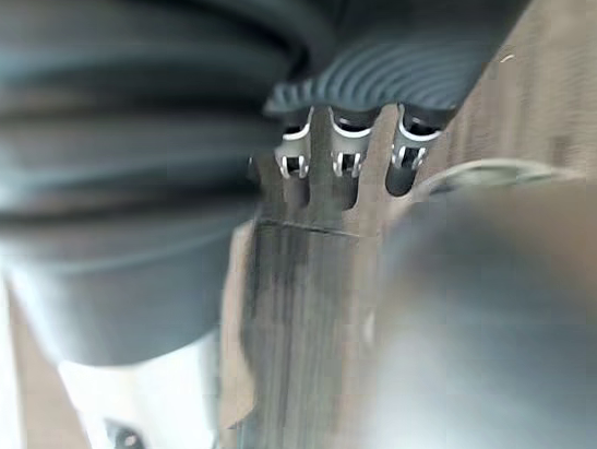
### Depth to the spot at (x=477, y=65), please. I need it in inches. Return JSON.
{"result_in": 3.1}

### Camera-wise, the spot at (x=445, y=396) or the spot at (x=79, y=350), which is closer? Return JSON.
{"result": "spot at (x=79, y=350)"}

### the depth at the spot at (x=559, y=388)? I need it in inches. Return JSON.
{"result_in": 4.6}

